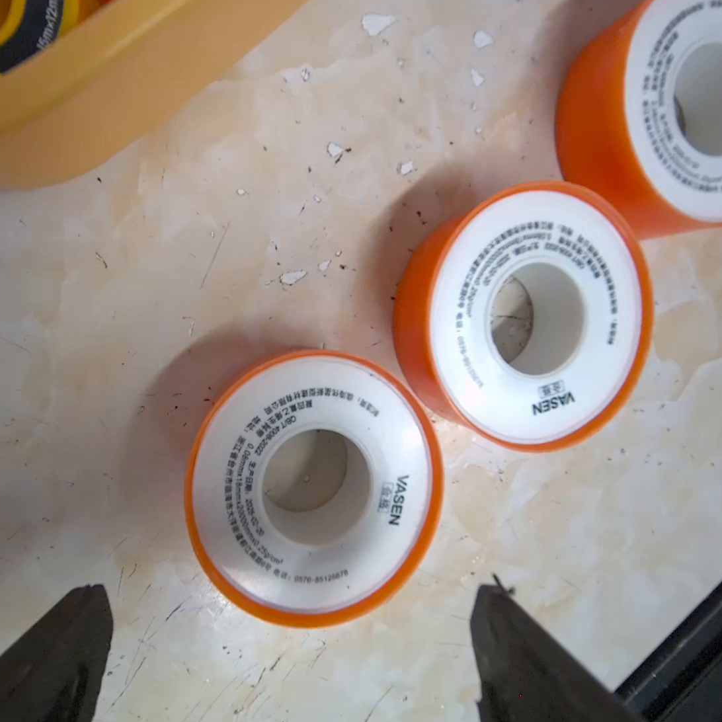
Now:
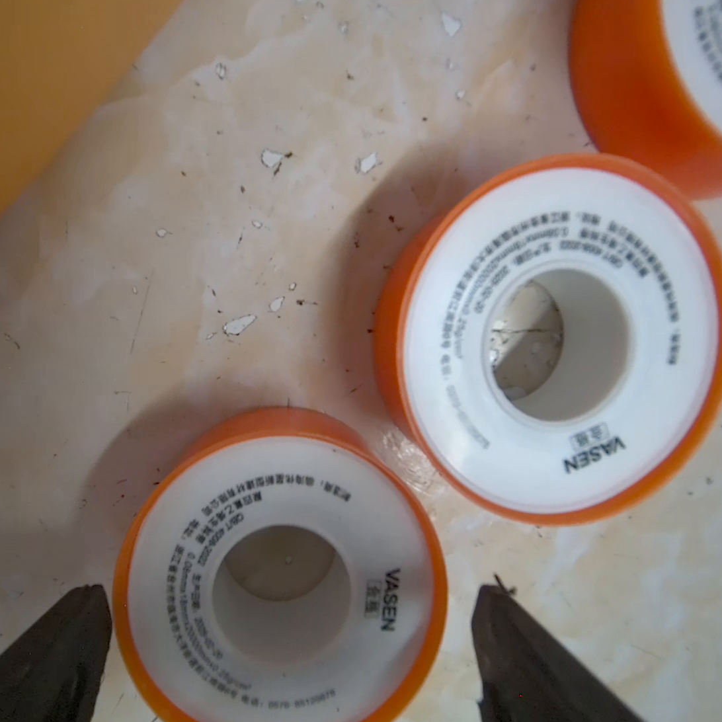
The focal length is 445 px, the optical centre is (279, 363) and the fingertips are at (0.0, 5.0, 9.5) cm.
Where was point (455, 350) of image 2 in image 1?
[467, 310]
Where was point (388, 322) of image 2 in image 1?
[414, 289]
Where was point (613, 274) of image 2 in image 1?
[578, 273]
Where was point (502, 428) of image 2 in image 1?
[493, 374]
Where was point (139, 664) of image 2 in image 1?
[196, 534]
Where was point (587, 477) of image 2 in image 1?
[547, 419]
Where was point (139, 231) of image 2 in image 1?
[223, 187]
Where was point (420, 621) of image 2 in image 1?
[419, 520]
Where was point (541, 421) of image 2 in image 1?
[520, 373]
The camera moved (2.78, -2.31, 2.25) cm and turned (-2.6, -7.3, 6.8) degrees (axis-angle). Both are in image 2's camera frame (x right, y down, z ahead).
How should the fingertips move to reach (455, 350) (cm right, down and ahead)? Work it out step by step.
Same point in image 1: (467, 310)
Lens distortion: small
Without the rotation = (467, 310) rotated by (2.6, 7.3, -6.8) degrees = (530, 258)
Disparity in y = 258 − 350 = -92 px
Pixels from centre = 258 − 363 = -105 px
Depth = (focal length × move down − pixels from centre × move ahead) / disparity = (445 × (-2.31) − (-105) × 2.25) / (-92) = (-1027.95 − (-236.25)) / (-92) = -791.7 / (-92) = 8.6 cm
Right of the camera = (x − centre x) × depth / focal length = (455 − 279) × 8.6 / 445 = 3.4 cm
Down from the camera = (y − centre y) × depth / focal length = (350 − 363) × 8.6 / 445 = -0.3 cm
From the fingertips = (right, down, depth) − fingertips = (3.4, -0.3, 8.6) − (0.0, 5.0, 9.5) = (3.4, -5.3, -0.9) cm
Would closing now pinch that exact spot? no
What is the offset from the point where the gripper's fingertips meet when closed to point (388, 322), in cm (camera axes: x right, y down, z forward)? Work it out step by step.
Same point in image 1: (414, 289)
Lens distortion: small
Without the rotation = (414, 289) rotated by (2.6, 7.3, -6.8) degrees = (469, 244)
Disparity in x = 469 − 388 = 81 px
Pixels from centre = 469 − 279 = 190 px
Depth = (focal length × move right − pixels from centre × move ahead) / disparity = (445 × 2.78 − 190 × 2.25) / 81 = (1237.1 − 427.5) / 81 = 809.6 / 81 = 10.0 cm
Right of the camera = (x − centre x) × depth / focal length = (388 − 279) × 10.0 / 445 = 2.4 cm
Down from the camera = (y − centre y) × depth / focal length = (322 − 363) × 10.0 / 445 = -0.9 cm
From the fingertips = (right, down, depth) − fingertips = (2.4, -0.9, 10.0) − (0.0, 5.0, 9.5) = (2.4, -5.9, 0.5) cm
Would closing now pinch that exact spot? no
